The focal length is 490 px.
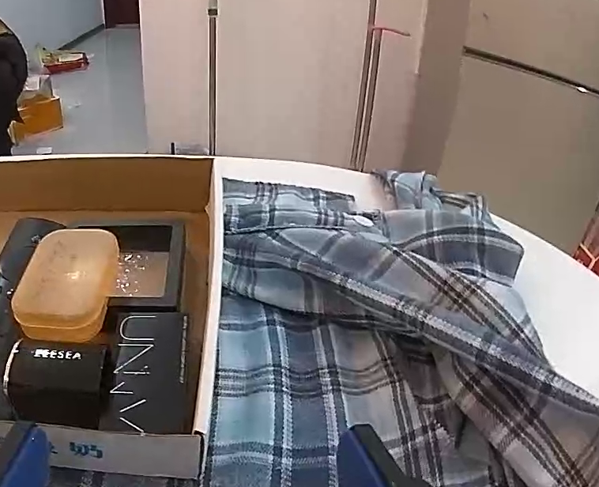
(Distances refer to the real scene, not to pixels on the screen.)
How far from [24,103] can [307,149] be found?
1302mm

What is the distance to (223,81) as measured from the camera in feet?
5.229

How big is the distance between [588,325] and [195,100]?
5.120 ft

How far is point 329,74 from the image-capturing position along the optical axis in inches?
61.33

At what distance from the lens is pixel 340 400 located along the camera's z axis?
0.707ft

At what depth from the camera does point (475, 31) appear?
1.021 m

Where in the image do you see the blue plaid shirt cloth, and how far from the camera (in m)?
(349, 407), 0.213 m

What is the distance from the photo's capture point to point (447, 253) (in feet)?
0.911

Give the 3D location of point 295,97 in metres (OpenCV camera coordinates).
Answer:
(0.003, -0.495, 1.611)

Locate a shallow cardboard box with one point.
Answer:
(201,342)

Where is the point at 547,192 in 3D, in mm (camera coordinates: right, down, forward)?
(705, -158, 1240)

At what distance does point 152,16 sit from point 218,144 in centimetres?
51.9

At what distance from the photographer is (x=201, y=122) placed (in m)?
1.685

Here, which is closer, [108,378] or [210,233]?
[108,378]

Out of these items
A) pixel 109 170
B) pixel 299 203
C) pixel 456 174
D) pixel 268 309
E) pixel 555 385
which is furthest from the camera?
pixel 456 174

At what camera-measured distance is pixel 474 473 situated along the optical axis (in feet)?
0.622

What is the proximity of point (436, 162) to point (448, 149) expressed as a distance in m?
0.068

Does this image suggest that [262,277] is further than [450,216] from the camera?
No

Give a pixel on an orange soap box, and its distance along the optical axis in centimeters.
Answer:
(64, 284), 19.5 centimeters

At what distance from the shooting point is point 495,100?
111.1 cm
